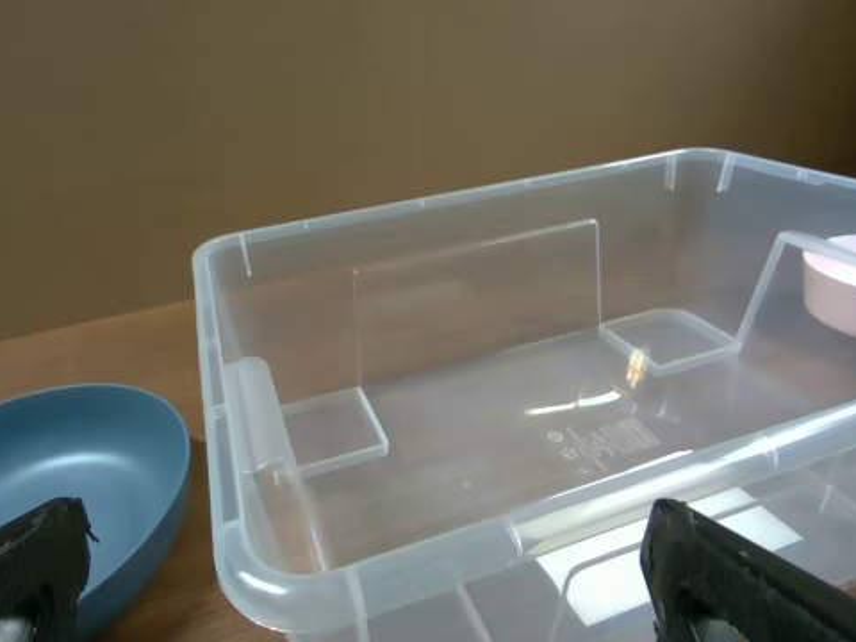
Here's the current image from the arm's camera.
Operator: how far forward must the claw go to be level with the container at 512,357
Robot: approx. 32 cm
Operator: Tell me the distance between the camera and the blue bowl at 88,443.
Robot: approx. 39 cm
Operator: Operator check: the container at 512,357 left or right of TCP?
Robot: right
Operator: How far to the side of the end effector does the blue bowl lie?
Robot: left: 19 cm
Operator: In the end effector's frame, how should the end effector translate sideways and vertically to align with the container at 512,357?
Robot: right: 11 cm, down: 15 cm
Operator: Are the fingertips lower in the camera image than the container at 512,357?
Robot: yes
